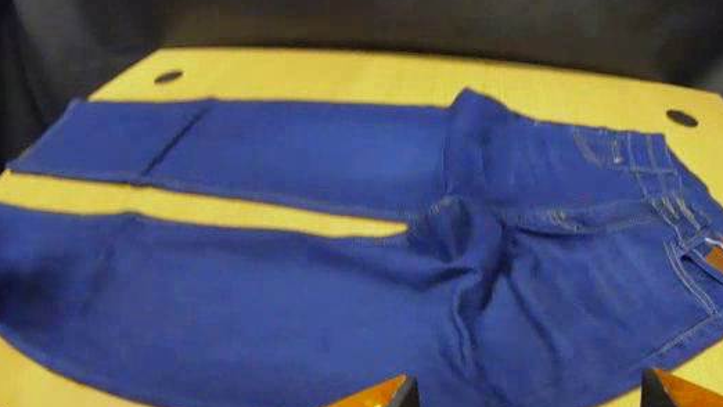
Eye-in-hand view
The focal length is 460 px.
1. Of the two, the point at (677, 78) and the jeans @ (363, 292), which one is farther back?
The point at (677, 78)
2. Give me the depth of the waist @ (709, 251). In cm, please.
About 29.5 cm
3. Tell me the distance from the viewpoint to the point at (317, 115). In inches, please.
About 22.1 in
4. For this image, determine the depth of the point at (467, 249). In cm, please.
About 32.5 cm
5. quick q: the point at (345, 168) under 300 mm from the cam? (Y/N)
N
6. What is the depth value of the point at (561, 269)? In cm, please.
About 32.1 cm
